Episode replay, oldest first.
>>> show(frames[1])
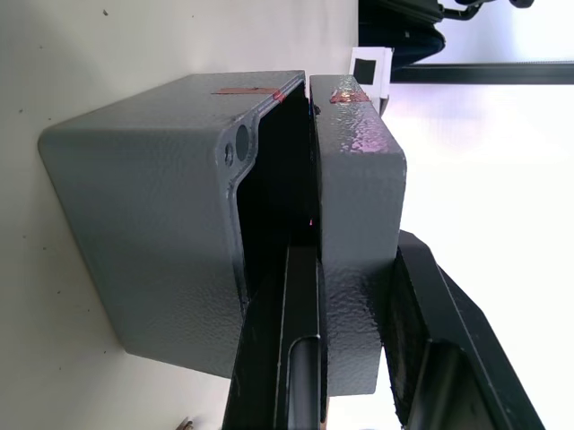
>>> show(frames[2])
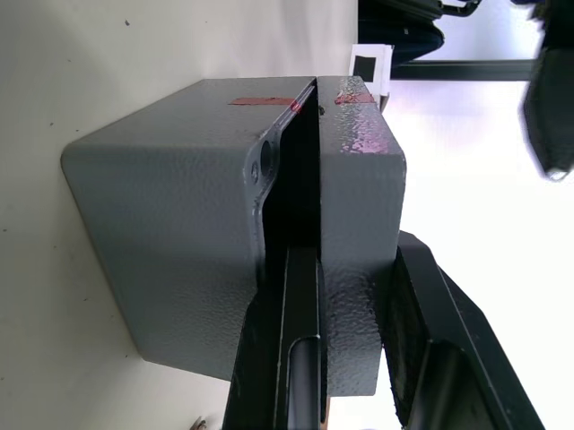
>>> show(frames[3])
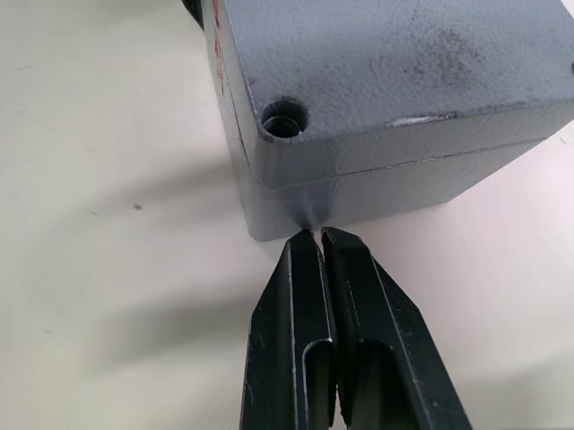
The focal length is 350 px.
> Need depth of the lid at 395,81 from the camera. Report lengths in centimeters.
Roughly 6.0 cm from the viewpoint.
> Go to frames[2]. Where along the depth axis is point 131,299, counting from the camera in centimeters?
9.4 cm from the camera.
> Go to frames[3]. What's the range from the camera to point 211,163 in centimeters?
11.1 cm, roughly.
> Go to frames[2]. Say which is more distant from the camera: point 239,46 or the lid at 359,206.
Point 239,46 sits farther back.
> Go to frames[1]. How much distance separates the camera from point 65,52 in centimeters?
Approximately 7.6 cm.
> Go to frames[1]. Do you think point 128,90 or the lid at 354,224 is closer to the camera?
I'd say the lid at 354,224.
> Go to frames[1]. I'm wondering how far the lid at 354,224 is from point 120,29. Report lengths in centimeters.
Looks like 8.0 cm.
